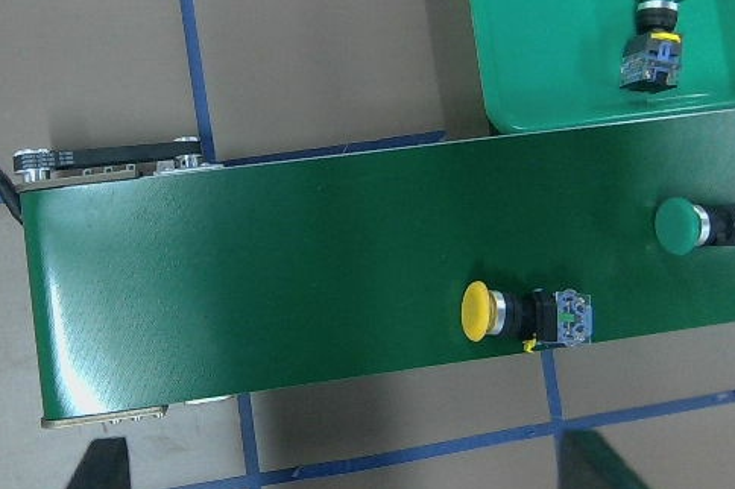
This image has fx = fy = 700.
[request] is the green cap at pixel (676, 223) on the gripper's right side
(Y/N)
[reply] Y.
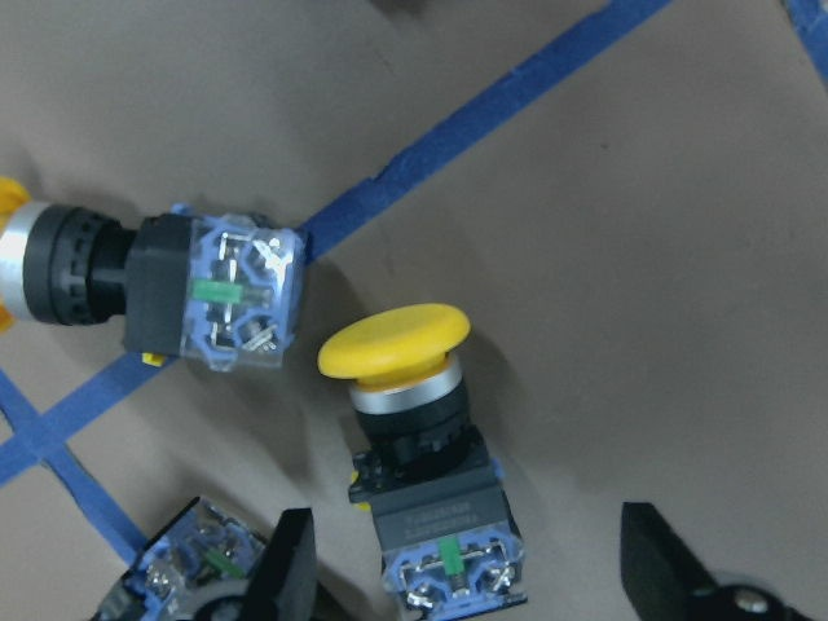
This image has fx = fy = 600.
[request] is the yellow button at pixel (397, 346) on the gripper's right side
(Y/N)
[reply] N.
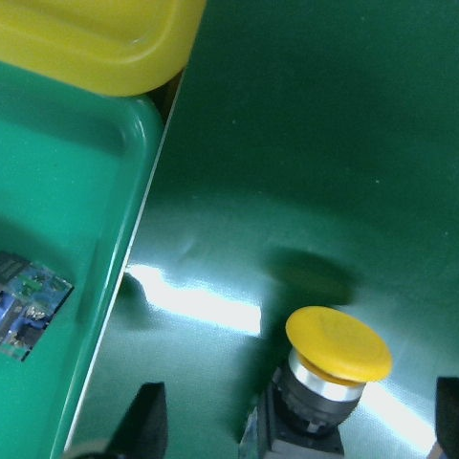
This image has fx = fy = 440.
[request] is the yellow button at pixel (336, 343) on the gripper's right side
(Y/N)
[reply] Y.
